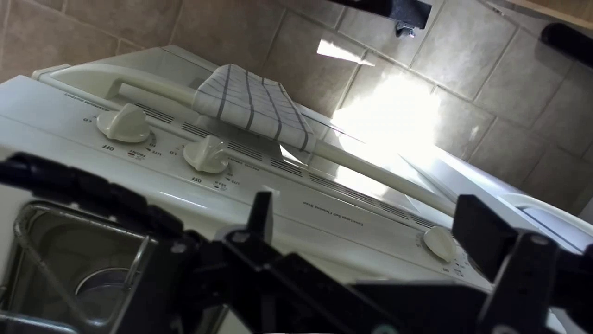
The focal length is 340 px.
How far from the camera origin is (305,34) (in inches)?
43.83

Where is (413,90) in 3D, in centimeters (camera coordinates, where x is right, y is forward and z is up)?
(42.8, 125.3, 28.5)

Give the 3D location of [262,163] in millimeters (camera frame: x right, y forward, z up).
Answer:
(-47, 456, 7)

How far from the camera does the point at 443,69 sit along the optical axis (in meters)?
1.234

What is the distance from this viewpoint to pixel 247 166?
1.404 ft

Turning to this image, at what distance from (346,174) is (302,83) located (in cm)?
68.9

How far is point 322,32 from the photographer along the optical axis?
1.118 m

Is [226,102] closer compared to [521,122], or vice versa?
[226,102]

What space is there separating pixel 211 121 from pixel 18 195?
0.249 m

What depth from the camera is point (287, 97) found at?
0.640 metres

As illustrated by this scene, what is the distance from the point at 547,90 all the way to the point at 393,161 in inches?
30.64

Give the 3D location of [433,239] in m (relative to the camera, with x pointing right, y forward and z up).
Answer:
(0.187, 0.469, -0.098)

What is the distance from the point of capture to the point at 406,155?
1.129 metres

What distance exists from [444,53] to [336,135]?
1.800 feet

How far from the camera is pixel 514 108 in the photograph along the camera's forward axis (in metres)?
1.341

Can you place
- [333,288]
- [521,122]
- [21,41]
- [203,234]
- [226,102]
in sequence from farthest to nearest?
[521,122] → [21,41] → [226,102] → [203,234] → [333,288]

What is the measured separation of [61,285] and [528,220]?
73.0cm

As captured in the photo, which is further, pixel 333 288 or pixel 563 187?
pixel 563 187

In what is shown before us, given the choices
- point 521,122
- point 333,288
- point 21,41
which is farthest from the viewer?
point 521,122

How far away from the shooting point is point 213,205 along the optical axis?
329mm

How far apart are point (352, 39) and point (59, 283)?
105.8cm

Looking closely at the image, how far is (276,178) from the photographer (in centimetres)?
43.8

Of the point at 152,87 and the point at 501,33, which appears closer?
the point at 152,87
